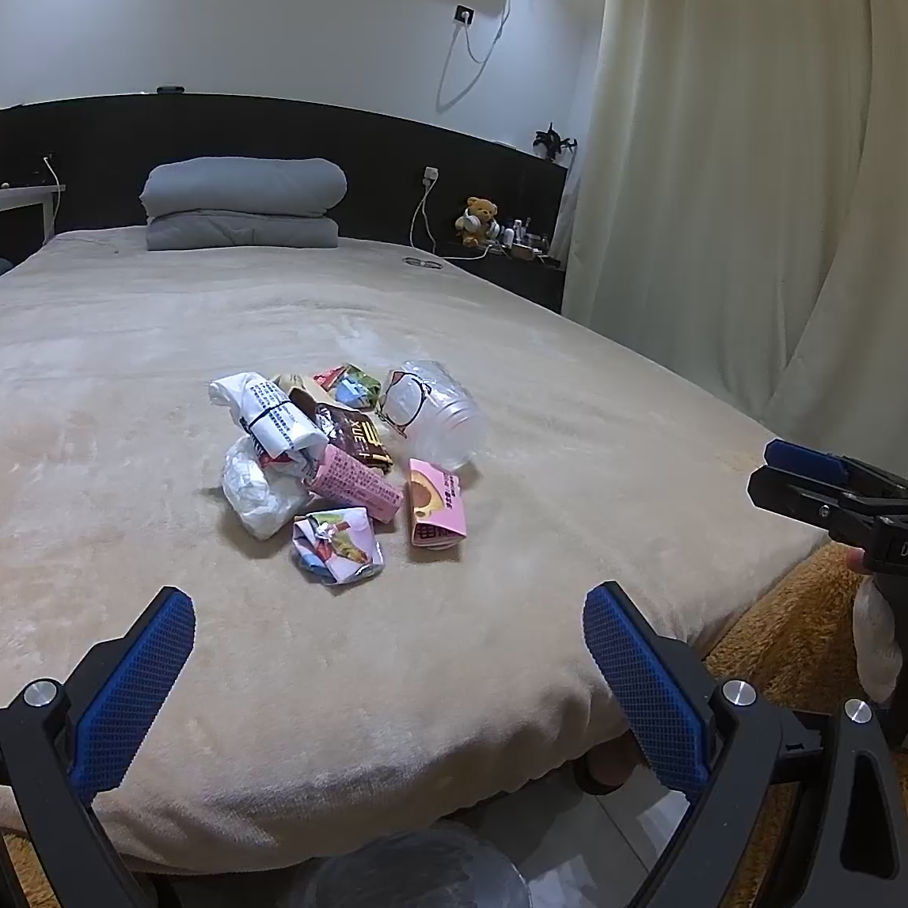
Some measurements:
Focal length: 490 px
The estimated depth of the tissue packet at <334, 545> from the camera is 29.4 centimetres.
The estimated depth of the pink box at <435, 503> from the camera is 33.4 centimetres.
To grasp the tissue packet at <334, 545>, the gripper must open about 5.1 centimetres.
From the tissue packet at <334, 545> to the pink box at <435, 503> it is 8.0 centimetres.
